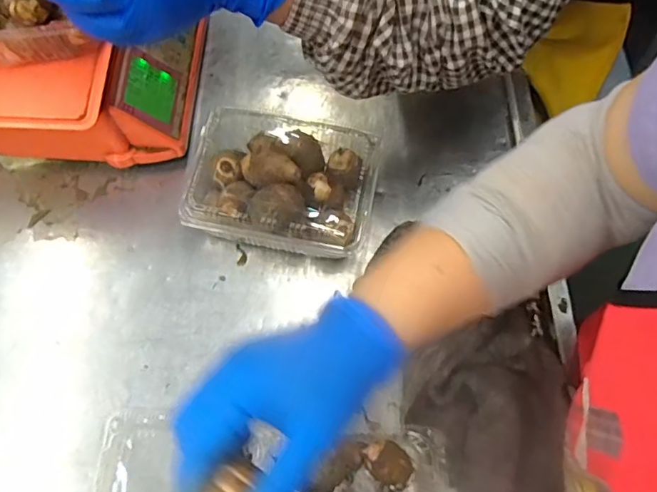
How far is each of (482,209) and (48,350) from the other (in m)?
0.416

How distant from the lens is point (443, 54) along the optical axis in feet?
1.347

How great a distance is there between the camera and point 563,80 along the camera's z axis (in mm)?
624

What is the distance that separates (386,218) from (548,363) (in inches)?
8.04

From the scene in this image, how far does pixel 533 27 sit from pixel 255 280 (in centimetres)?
32.9

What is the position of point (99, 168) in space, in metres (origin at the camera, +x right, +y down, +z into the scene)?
(-0.238, -0.081, 0.552)

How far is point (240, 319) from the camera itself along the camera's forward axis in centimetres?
50.8

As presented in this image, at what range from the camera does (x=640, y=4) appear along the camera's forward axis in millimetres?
610

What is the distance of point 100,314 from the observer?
0.508m

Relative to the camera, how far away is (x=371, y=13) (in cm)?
38.5

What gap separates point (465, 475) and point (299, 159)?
1.047ft

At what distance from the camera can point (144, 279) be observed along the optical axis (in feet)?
1.709

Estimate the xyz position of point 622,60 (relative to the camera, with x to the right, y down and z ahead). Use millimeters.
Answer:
(343, -216, 620)

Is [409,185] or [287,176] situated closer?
[287,176]

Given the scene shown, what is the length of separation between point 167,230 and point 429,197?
27.3 cm

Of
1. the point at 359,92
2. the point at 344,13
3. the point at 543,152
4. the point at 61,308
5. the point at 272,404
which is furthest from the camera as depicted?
the point at 61,308

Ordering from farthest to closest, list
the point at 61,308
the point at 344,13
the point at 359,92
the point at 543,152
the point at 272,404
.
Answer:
1. the point at 61,308
2. the point at 359,92
3. the point at 344,13
4. the point at 543,152
5. the point at 272,404

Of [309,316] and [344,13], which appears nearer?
[344,13]

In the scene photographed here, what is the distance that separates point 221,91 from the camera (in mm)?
592

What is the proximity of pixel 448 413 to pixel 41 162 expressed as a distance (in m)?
0.475

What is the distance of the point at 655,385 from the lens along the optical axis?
0.226 m

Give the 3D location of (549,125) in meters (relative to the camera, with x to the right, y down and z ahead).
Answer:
(0.147, -0.080, 0.352)

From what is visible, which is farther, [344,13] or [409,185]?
[409,185]
